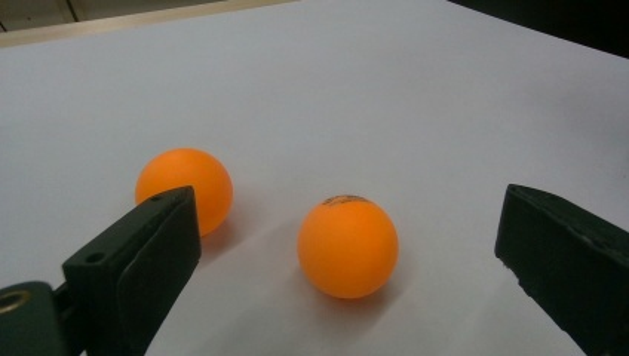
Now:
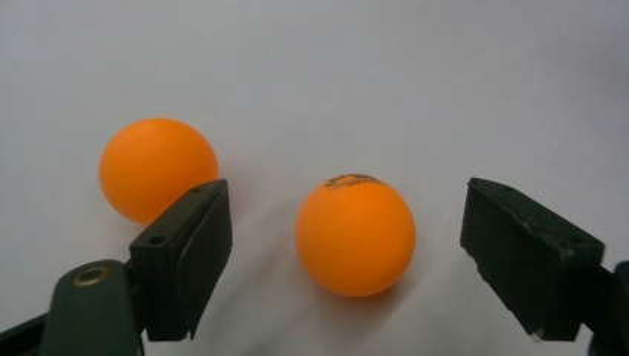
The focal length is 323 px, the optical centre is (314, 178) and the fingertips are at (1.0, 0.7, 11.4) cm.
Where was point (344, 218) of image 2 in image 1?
[338, 229]
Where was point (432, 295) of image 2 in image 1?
[417, 302]
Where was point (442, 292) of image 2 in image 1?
[425, 299]
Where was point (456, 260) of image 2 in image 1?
[437, 272]
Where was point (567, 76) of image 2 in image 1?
[540, 116]
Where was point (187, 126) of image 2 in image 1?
[208, 155]
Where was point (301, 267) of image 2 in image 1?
[302, 274]
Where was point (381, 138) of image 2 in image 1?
[374, 167]
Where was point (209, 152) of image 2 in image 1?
[226, 176]
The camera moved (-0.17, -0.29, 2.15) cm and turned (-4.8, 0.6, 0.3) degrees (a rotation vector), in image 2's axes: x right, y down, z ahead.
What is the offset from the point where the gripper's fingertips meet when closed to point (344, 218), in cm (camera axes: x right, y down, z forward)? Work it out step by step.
In image 1: (338, 229)
Lens distortion: small
Corrected for the turn = (338, 229) rotated by (4.8, -0.6, -0.3) degrees = (335, 201)
Parallax in y = 201 - 218 = -17 px
Pixels from centre = 201 - 178 = 23 px
Depth = (focal length * move down - pixels from centre * move ahead) / parallax = (323 * (-0.29) - 23 * 2.15) / (-17) = (-93.67 - 49.45) / (-17) = -143.12 / (-17) = 8.4 cm
Right of the camera = (x - centre x) * depth / focal length = (344 - 314) * 8.4 / 323 = 0.8 cm
Down from the camera = (y - centre y) * depth / focal length = (218 - 178) * 8.4 / 323 = 1.0 cm
From the fingertips = (right, down, depth) - fingertips = (0.8, 1.0, 8.4) - (1.0, 0.7, 11.4) = (-0.2, 0.3, -3.0) cm
Between the fingers? maybe
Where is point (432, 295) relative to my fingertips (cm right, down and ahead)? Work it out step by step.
In image 1: (417, 302)
Lens distortion: small
Corrected for the turn = (417, 302) rotated by (4.8, -0.6, -0.3) degrees = (411, 271)
Parallax in y = 271 - 295 = -24 px
Pixels from centre = 271 - 178 = 93 px
Depth = (focal length * move down - pixels from centre * move ahead) / parallax = (323 * (-0.29) - 93 * 2.15) / (-24) = (-93.67 - 199.95) / (-24) = -293.62 / (-24) = 12.2 cm
Right of the camera = (x - centre x) * depth / focal length = (432 - 314) * 12.2 / 323 = 4.5 cm
Down from the camera = (y - centre y) * depth / focal length = (295 - 178) * 12.2 / 323 = 4.4 cm
From the fingertips = (right, down, depth) - fingertips = (4.5, 4.4, 12.2) - (1.0, 0.7, 11.4) = (3.5, 3.7, 0.8) cm
Between the fingers? no
